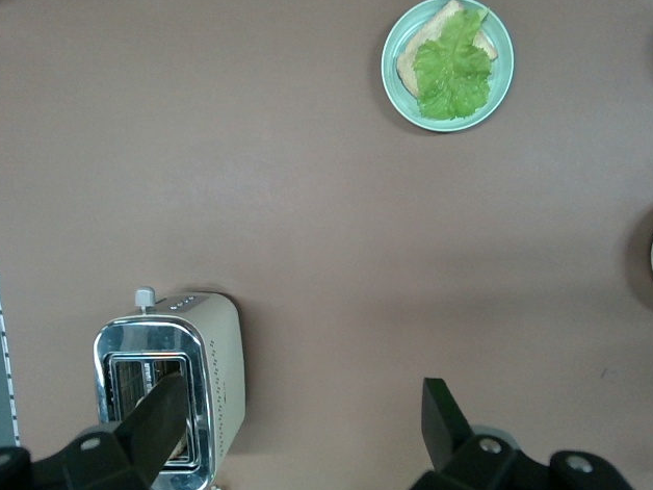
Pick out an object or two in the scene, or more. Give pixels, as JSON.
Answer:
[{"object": "toaster", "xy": [190, 381]}]

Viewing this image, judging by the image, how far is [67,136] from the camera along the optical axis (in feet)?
2.222

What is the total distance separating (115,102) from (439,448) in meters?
0.728

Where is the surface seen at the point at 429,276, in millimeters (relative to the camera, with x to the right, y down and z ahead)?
(169, 51, 658)

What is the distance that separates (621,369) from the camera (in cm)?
65.1

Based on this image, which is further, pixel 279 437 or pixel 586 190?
pixel 279 437

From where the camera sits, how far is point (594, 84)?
616mm

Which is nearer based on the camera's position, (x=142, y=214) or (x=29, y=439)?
(x=142, y=214)

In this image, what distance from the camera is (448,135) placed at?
637 mm

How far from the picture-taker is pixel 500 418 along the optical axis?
0.671m

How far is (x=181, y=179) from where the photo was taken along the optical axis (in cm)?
67.1

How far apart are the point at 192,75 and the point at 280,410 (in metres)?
0.581

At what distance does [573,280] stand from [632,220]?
0.425ft

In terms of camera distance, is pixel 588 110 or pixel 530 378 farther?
pixel 530 378

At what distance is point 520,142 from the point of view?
0.631 m

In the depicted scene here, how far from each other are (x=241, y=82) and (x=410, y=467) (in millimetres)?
708

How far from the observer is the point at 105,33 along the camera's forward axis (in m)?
0.658

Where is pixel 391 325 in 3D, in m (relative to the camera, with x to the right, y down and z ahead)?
(0.108, 0.133, 0.669)
